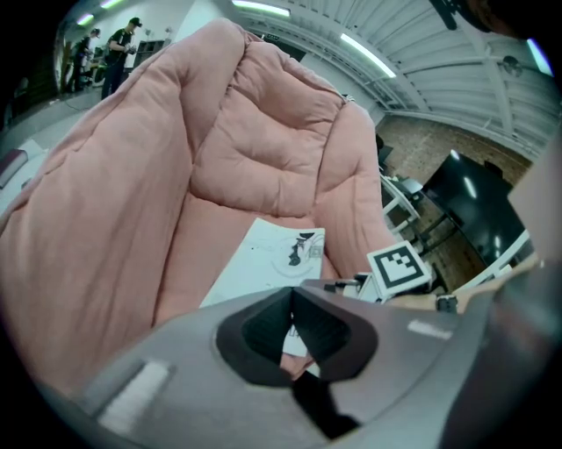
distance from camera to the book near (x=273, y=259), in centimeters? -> approx. 28.4 cm
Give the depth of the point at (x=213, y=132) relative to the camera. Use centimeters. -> approx. 25.1 cm
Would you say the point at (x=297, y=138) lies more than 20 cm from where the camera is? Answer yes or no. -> yes
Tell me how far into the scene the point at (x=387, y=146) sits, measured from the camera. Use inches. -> approx. 78.1 in
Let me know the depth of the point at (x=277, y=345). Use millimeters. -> approx. 83 mm
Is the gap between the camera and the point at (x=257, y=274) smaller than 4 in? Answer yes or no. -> no
